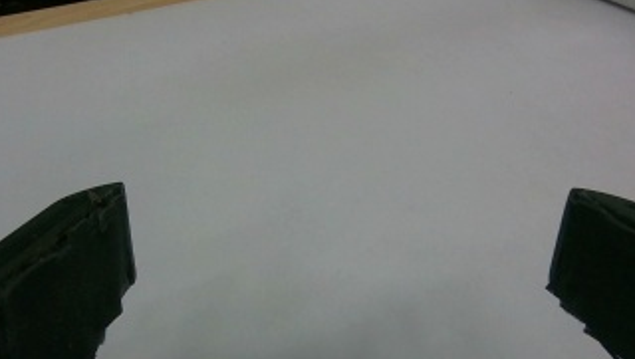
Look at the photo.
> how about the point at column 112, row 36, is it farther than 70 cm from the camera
No.
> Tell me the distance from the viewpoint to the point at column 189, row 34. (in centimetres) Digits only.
33.2
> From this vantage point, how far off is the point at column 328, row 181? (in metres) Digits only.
0.221
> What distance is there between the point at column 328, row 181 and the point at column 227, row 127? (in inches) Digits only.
2.8
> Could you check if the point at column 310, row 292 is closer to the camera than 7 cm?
No.
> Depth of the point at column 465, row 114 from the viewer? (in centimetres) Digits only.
26.6
